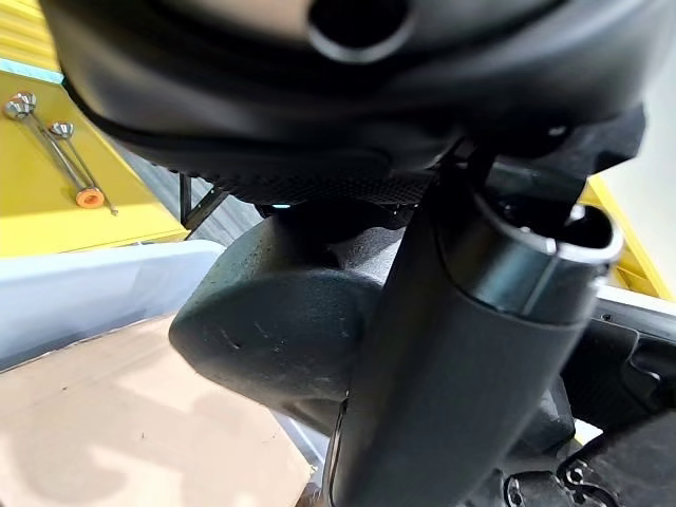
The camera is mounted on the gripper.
Point (280,484) closer than point (600,125)?
Answer:
no
How far back from point (544,94) is point (404,163) along the optical axis? Report lengths in cm.
Answer:
2.2 cm
Depth of point (313,463) from the viewer? Report lengths in cm.
Answer:
40.9 cm
Point (398,134) or point (358,371): which one is nearer the camera?
Answer:
point (398,134)
What's the spatial distance between point (313,463) and point (280,484)? Report lengths in cm.
Answer:
6.0 cm
Estimate the real-world distance between point (398,134) and point (600,125). Report lengths in cm.
Answer:
4.2 cm
